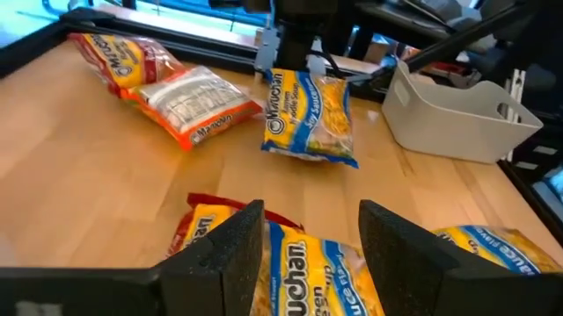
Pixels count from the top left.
Q1. my fingertips and the blue Maruchan packet at 308,134: how far apart?
A1. About 219 millimetres.

